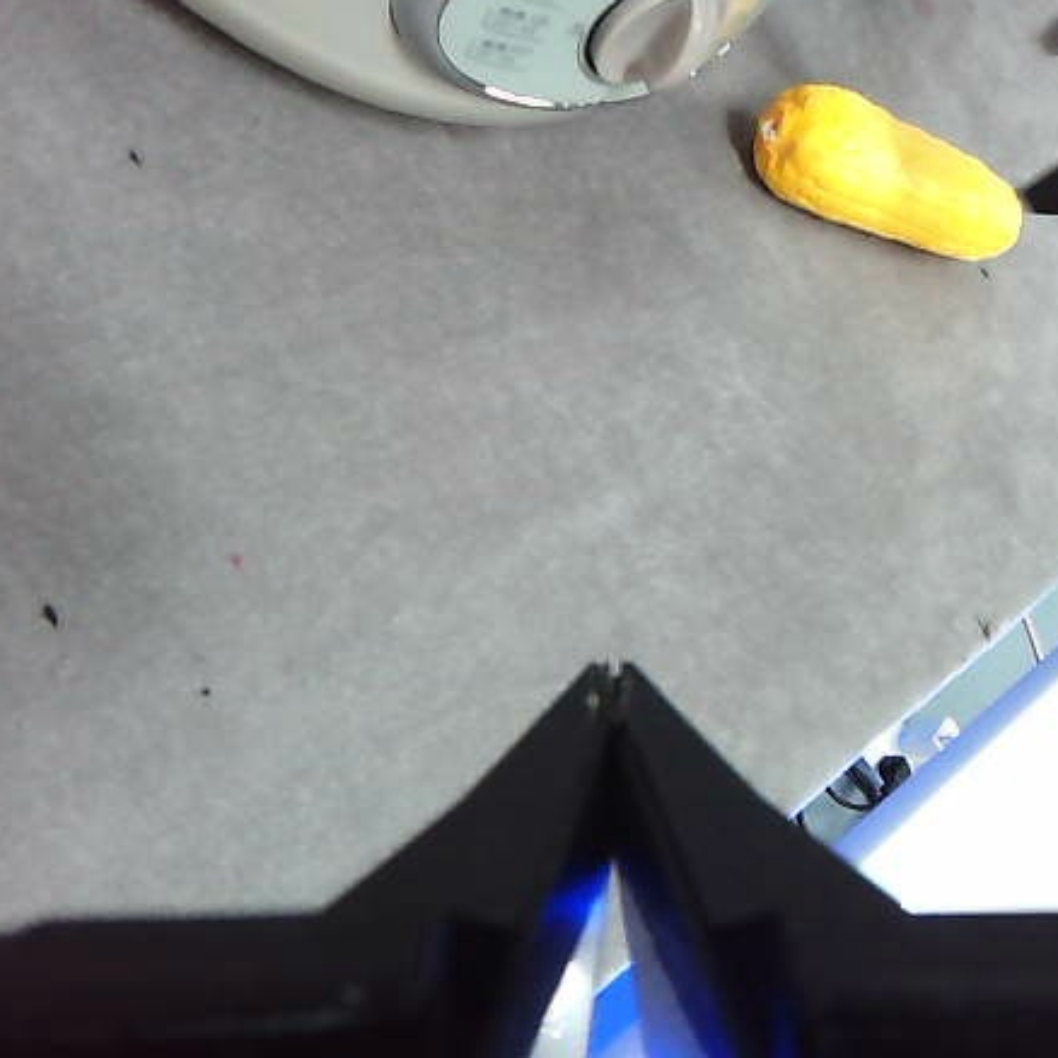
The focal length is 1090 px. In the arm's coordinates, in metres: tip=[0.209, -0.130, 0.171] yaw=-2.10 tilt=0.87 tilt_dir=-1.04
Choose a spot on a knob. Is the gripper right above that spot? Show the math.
Knob: at (658, 32)
Spot straight below the gripper: (268, 806)
Offset right in the picture ≈ 0.053 m
Offset up in the picture ≈ 0.182 m
Picture right, in the arm's axes = (cos(yaw), sin(yaw)) = (cos(-2.10), sin(-2.10)) = (-0.505, -0.863)
Picture up, in the arm's axes = (-sin(yaw), cos(yaw)) = (0.863, -0.505)
Move = offset right * picture right + offset up * picture up = 0.053 * (-0.505, -0.863) + 0.182 * (0.863, -0.505) = (0.130, -0.138) m
Target = tip + move = (0.209, -0.130) + (0.130, -0.138) = (0.339, -0.268) m
Distance to move = sqrt(0.130^2 + (-0.138)^2) = 0.190 m
Lined up (within 0.02 m)? 0.190 >= 0.02, so no
